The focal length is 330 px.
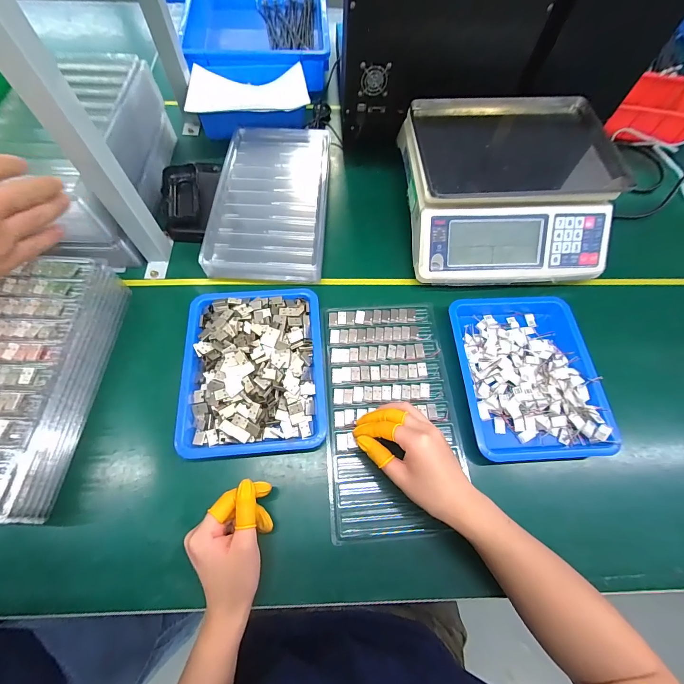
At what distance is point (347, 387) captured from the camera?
429 millimetres

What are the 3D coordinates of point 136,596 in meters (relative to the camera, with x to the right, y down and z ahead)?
(-0.214, 0.265, 0.346)

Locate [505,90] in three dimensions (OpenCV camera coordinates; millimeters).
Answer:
(267, -410, 543)

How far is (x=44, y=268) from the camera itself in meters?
0.417

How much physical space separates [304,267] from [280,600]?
398 millimetres

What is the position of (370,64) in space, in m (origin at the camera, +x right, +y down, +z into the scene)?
(0.044, -0.422, 0.507)

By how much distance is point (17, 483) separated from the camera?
0.328 metres

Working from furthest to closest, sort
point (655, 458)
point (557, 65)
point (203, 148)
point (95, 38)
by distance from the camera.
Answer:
point (95, 38) > point (203, 148) > point (557, 65) > point (655, 458)

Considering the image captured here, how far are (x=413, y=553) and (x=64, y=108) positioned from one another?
1.824ft

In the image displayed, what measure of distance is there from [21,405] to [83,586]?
203mm

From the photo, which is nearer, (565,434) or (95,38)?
(565,434)

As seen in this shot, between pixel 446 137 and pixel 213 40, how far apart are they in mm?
672

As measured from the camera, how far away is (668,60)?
0.736 m

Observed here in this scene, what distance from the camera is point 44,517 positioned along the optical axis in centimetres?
35.7

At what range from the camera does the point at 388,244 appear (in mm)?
588

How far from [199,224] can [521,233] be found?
47.4 centimetres

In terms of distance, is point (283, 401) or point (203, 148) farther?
point (203, 148)

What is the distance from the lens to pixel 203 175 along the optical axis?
0.527 metres

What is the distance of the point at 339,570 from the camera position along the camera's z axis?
352 millimetres

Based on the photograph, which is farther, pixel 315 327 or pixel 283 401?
pixel 315 327

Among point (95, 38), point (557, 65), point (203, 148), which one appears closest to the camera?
point (557, 65)

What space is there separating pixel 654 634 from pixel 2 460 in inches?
70.91

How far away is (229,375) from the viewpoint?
1.299 ft
